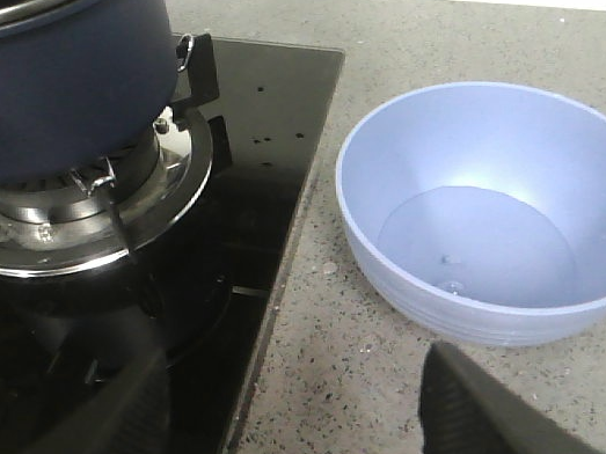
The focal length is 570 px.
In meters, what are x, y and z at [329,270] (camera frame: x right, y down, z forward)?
(0.015, 0.025, 0.321)

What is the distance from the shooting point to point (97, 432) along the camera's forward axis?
81 mm

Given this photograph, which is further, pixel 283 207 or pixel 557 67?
pixel 557 67

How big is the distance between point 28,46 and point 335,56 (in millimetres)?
275

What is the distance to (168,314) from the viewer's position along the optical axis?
298 mm

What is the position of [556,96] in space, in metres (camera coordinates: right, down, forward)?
(0.131, -0.067, 0.297)

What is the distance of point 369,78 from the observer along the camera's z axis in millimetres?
447

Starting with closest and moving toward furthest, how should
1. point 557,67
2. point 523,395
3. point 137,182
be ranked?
point 523,395 → point 137,182 → point 557,67

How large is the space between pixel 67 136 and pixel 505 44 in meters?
0.359

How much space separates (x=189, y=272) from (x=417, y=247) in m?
0.129

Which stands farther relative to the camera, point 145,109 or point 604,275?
point 145,109

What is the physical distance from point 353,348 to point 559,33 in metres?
0.349

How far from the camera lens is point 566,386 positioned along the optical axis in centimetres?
27.2

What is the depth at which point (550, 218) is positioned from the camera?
1.051ft

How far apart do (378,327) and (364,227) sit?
54 mm

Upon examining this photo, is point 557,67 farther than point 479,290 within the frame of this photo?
Yes

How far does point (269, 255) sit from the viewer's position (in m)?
0.323

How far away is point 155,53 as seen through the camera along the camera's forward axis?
288mm

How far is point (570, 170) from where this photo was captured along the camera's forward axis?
0.999 ft

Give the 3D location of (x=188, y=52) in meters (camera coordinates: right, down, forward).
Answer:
(-0.072, -0.110, 0.360)

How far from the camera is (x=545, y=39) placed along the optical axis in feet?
1.549

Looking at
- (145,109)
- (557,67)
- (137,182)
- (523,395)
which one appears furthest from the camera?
(557,67)

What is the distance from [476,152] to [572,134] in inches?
1.99
